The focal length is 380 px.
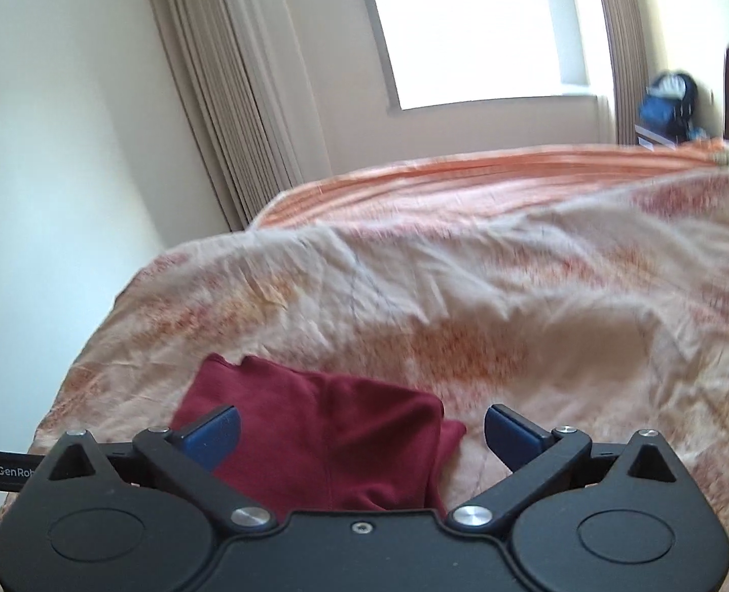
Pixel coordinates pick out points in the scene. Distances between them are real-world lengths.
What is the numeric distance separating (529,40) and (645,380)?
308.4 centimetres

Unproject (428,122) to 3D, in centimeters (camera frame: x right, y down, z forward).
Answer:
(43.1, -117.5, 235.2)

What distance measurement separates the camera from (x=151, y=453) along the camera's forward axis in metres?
0.073

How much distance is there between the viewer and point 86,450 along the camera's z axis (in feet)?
0.219

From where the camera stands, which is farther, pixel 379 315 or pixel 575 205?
pixel 575 205

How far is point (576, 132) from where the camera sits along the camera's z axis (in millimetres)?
2248

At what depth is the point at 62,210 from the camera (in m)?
1.202

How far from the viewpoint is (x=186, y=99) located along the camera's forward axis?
85.66 inches

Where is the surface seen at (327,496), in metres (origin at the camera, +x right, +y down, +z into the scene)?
(-0.028, 0.154, 0.262)

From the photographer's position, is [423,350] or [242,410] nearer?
[242,410]

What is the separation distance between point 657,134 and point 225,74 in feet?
8.849

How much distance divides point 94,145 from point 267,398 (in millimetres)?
1816

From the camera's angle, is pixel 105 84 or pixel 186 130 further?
pixel 186 130

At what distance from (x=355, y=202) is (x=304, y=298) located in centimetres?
72.7

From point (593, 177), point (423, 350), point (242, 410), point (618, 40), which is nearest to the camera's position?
point (242, 410)

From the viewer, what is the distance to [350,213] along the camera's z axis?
3.676 feet

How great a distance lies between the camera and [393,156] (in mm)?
2484

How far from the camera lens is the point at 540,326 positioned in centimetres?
39.1

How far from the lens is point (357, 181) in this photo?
1.339 m

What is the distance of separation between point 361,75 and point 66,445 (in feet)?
8.597

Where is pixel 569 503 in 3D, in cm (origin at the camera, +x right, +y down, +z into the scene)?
(3.7, 3.7, 5.3)

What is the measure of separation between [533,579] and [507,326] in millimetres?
394

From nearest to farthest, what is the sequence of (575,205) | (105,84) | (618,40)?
(575,205)
(105,84)
(618,40)
